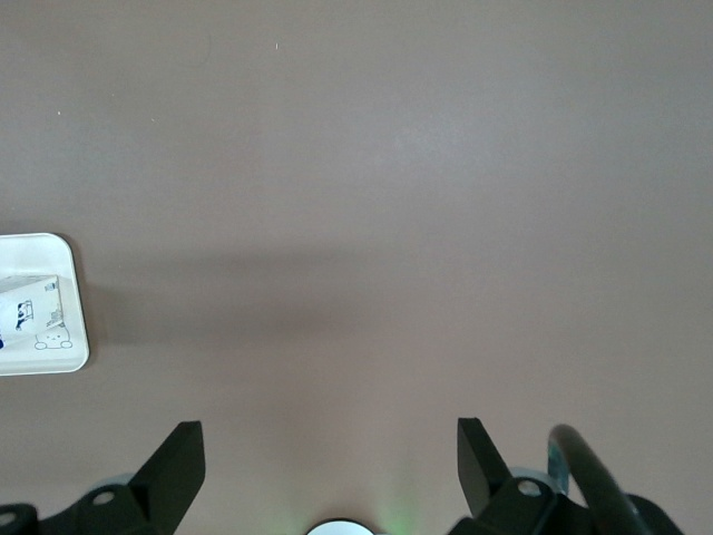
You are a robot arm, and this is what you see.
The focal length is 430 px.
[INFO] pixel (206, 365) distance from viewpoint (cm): 68
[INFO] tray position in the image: (46, 363)
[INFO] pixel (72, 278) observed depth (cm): 65
